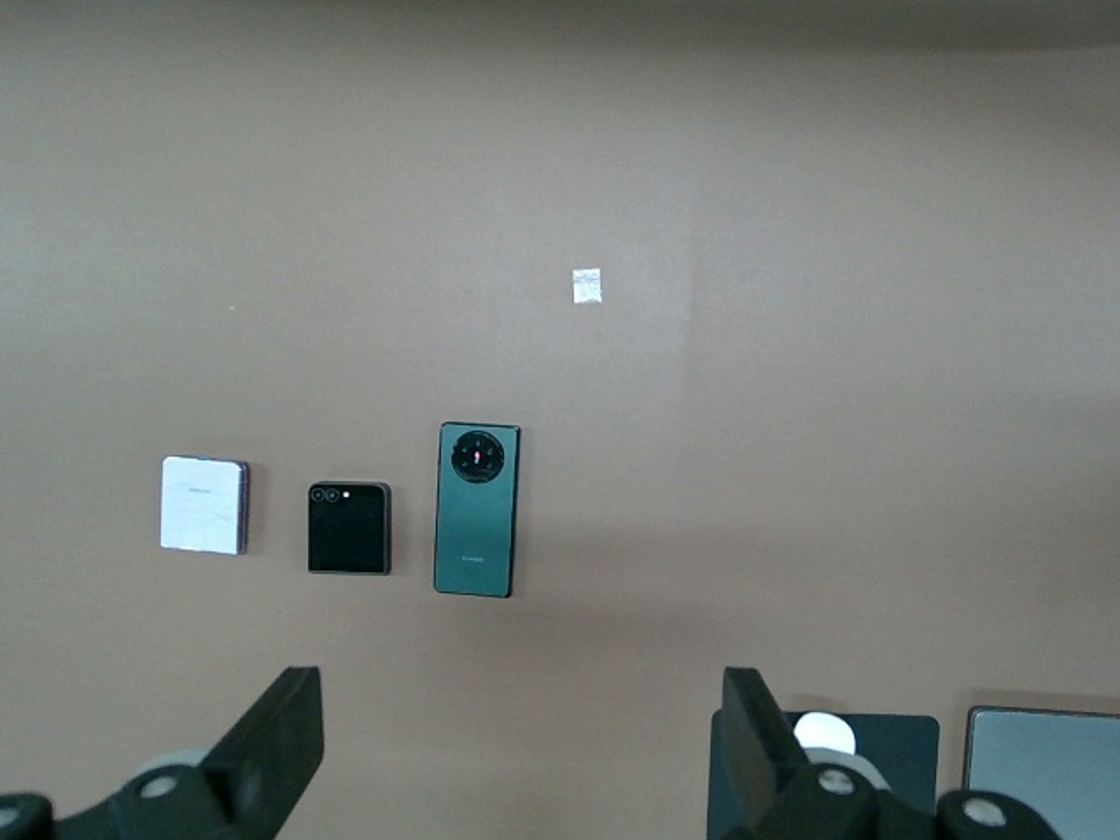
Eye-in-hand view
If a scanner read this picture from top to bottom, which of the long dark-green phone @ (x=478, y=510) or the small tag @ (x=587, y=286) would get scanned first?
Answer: The small tag
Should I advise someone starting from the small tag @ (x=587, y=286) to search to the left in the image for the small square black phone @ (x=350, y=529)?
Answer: Yes
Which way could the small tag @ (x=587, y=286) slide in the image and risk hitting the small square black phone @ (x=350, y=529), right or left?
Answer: Left
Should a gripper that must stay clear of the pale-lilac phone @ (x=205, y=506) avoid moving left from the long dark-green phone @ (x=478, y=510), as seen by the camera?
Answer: Yes
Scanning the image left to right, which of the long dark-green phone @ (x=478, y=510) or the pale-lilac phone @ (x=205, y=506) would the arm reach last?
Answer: The long dark-green phone
